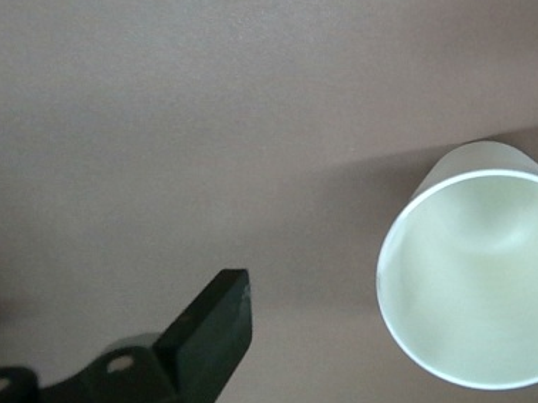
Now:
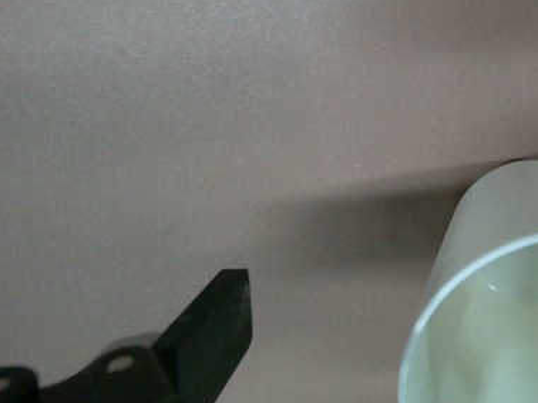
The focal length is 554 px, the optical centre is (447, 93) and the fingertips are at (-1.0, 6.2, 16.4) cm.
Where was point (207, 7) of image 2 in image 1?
[237, 33]
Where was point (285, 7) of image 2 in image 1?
[296, 31]
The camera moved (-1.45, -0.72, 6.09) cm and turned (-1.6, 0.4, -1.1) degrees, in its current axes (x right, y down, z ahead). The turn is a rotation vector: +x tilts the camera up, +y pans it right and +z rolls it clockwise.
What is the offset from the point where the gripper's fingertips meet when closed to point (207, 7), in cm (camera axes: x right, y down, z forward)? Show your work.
In image 1: (237, 33)
Lens distortion: small
With the camera's turn undone = (237, 33) rotated by (1.6, -0.4, 1.1) degrees = (233, 13)
Parallax in x = 233 - 207 = 26 px
Pixels from centre = 233 - 447 = -214 px
Depth = (focal length · move right - pixels from centre · move ahead) / parallax = (554 · (-1.45) - (-214) · 6.09) / 26 = (-803.3 - (-1303.26)) / 26 = 499.96 / 26 = 19.2 cm
Right of the camera = (x - centre x) · depth / focal length = (207 - 447) · 19.2 / 554 = -8.3 cm
Down from the camera = (y - centre y) · depth / focal length = (7 - 93) · 19.2 / 554 = -3.0 cm
From the fingertips = (right, down, depth) - fingertips = (-8.3, -3.0, 19.2) - (-1.0, 6.2, 16.4) = (-7.3, -9.2, 2.8) cm
Between the fingers? no
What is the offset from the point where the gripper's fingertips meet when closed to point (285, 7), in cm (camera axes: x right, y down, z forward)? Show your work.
In image 1: (296, 31)
Lens distortion: small
With the camera's turn undone = (296, 31) rotated by (1.6, -0.4, 1.1) degrees = (293, 12)
Parallax in x = 293 - 285 = 8 px, too small to triangulate
Depth by eye ≈ 18.4 cm
Right of the camera = (x - centre x) · depth / focal length = (285 - 447) · 18.4 / 554 = -5.4 cm
Down from the camera = (y - centre y) · depth / focal length = (7 - 93) · 18.4 / 554 = -2.9 cm
From the fingertips = (right, down, depth) - fingertips = (-5.4, -2.9, 18.4) - (-1.0, 6.2, 16.4) = (-4.4, -9.1, 2.0) cm
Between the fingers? no
